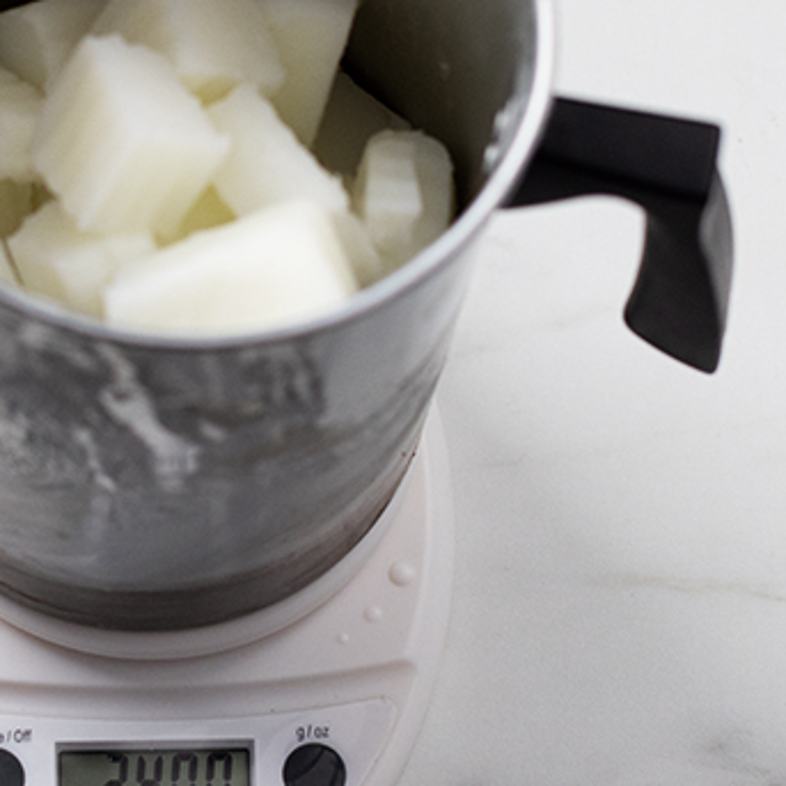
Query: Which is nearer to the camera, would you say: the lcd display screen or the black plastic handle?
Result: The black plastic handle
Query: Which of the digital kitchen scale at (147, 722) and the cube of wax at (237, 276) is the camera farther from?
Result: The digital kitchen scale
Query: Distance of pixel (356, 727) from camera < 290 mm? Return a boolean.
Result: False
